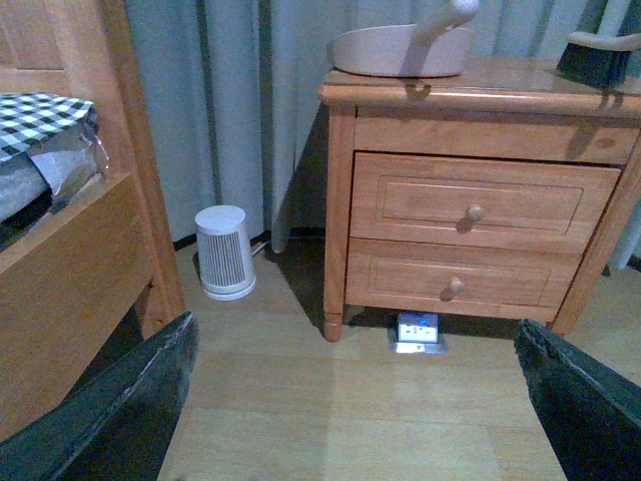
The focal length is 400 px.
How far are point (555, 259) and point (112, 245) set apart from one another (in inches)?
26.07

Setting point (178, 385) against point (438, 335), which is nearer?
point (178, 385)

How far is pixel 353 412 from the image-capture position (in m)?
0.679

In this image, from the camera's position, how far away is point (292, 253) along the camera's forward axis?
3.556ft

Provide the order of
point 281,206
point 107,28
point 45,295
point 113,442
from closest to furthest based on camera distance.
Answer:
point 113,442 < point 45,295 < point 107,28 < point 281,206

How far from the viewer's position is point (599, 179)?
0.585m

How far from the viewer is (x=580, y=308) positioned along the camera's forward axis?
0.699 meters

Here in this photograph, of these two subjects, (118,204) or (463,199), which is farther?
(463,199)

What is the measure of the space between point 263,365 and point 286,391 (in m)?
0.073

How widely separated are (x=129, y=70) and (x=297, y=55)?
0.433 meters

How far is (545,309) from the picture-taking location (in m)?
0.711

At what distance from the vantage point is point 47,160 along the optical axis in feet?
1.345

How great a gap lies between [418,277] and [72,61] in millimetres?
592

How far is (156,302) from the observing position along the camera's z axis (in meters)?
0.607

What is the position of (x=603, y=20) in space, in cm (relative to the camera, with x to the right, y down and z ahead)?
(50.5, -40.2, 70.8)

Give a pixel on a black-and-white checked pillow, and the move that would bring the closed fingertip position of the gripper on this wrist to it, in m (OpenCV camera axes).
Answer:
[39,112], offset (-0.332, -0.175, 0.354)

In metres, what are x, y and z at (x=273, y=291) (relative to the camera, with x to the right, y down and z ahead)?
(-0.109, 0.106, 0.947)

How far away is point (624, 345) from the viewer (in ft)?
2.589
